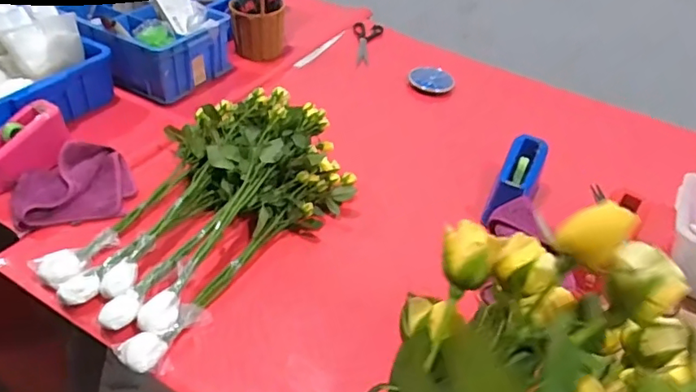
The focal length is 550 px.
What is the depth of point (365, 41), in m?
1.617
